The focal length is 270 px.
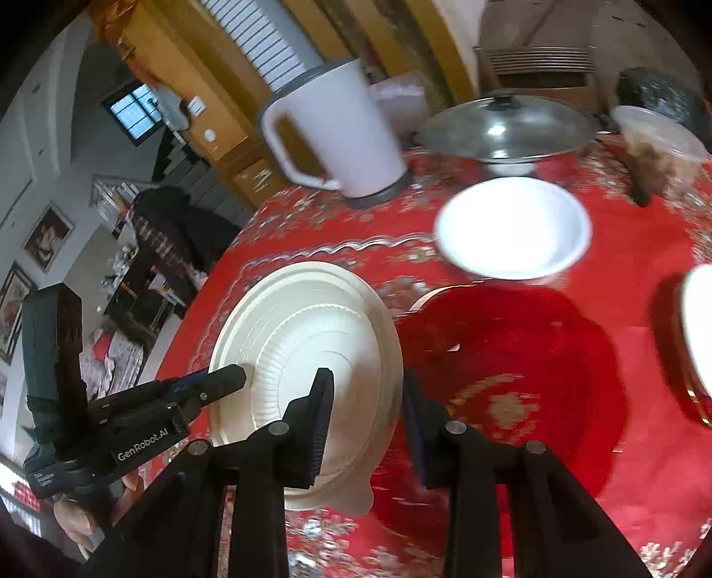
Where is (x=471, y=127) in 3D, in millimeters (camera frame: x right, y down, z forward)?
(170, -281, 339)

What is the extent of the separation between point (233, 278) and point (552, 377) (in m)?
0.555

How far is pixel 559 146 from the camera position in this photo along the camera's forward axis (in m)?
0.248

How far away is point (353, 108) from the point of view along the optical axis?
12.01 inches

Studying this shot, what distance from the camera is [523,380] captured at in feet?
0.588

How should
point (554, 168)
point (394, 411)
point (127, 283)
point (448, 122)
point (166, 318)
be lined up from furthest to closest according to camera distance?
1. point (166, 318)
2. point (127, 283)
3. point (448, 122)
4. point (554, 168)
5. point (394, 411)

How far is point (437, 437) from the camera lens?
7.8cm

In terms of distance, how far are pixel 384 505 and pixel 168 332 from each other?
124.73 inches

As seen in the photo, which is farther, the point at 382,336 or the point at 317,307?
the point at 317,307

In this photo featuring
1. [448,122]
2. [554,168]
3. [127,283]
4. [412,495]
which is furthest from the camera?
[127,283]

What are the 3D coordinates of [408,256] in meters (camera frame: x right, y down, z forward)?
(0.053, -0.058, 0.317)

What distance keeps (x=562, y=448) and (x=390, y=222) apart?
13.33 inches

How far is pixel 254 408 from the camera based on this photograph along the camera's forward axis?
0.183 meters

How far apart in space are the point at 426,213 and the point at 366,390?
0.282m

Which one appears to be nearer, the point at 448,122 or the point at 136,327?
the point at 448,122

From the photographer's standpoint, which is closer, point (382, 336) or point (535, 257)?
point (382, 336)

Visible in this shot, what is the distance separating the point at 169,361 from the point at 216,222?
1.635 feet

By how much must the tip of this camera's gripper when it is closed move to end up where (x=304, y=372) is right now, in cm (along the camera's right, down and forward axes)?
(-3.9, 0.7, 4.4)

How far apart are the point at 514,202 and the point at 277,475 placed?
0.982 feet

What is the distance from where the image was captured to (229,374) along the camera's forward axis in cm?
17.1

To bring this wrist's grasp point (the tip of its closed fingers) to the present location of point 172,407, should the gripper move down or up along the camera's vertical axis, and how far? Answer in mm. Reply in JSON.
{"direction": "down", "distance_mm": 19}

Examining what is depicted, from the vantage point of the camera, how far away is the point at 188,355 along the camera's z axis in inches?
17.56

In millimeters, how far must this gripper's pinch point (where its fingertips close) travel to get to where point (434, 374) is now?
110

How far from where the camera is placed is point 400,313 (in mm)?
275

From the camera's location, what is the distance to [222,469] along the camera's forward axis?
63mm

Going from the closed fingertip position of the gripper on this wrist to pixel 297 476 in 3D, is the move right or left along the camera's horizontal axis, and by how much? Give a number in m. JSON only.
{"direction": "left", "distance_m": 0.019}

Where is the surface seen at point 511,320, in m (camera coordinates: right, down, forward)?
(0.118, 0.011, 0.195)
